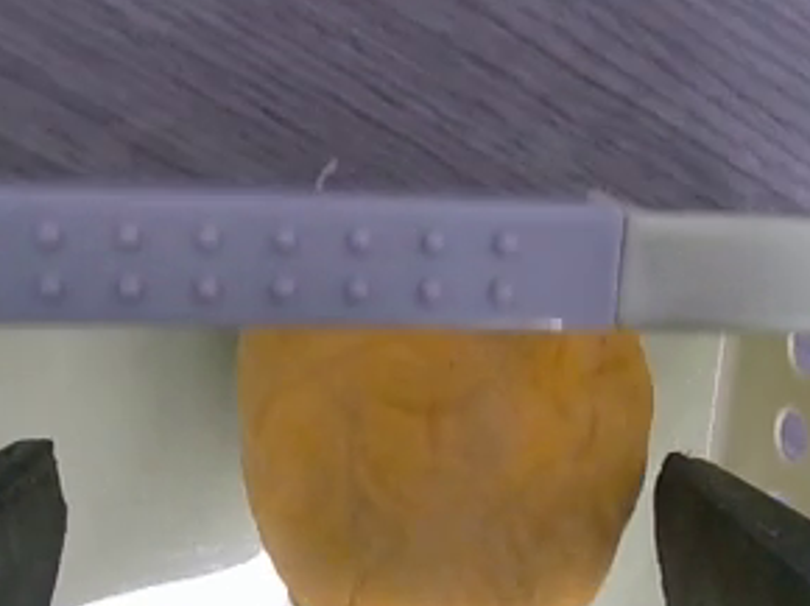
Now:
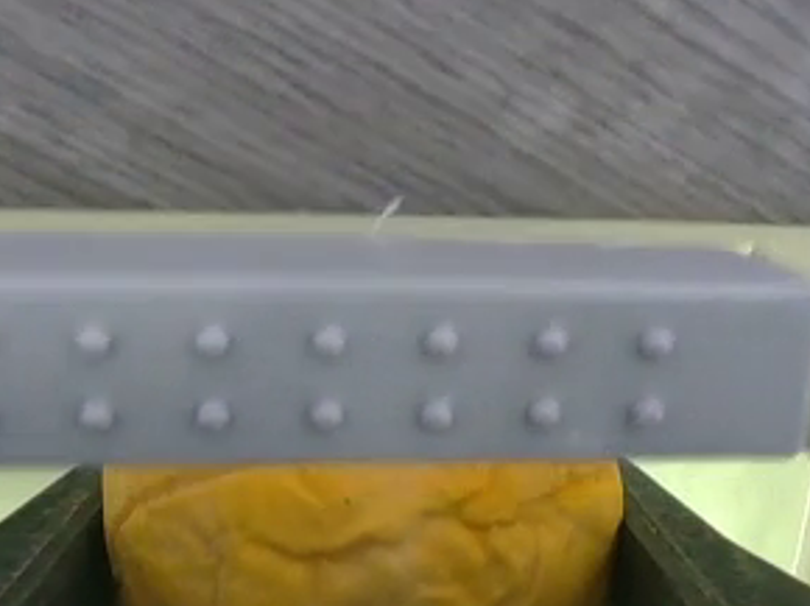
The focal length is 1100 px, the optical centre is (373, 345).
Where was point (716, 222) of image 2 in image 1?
hidden
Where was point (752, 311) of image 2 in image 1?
[572, 222]
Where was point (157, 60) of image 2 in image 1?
[155, 92]
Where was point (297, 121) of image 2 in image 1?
[268, 142]
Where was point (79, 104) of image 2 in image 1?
[91, 128]
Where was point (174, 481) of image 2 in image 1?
moved
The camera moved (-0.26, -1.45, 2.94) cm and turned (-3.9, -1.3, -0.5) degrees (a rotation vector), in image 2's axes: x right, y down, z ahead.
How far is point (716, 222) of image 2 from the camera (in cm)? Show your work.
In image 1: hidden, so can't triangulate
Depth by eye ≈ 14.9 cm
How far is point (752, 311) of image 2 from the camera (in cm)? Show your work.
In image 1: (572, 222)
Lens distortion: small
Corrected for the turn = (572, 222) rotated by (3.9, 1.3, 0.5) degrees = (601, 147)
Disparity in y = 147 - 311 = -164 px
Pixels from centre = 147 - 345 = -198 px
Depth = (focal length * move down - pixels from centre * move ahead) / disparity = (1100 * (-1.45) - (-198) * 2.94) / (-164) = (-1595 - (-582.12)) / (-164) = -1012.88 / (-164) = 6.2 cm
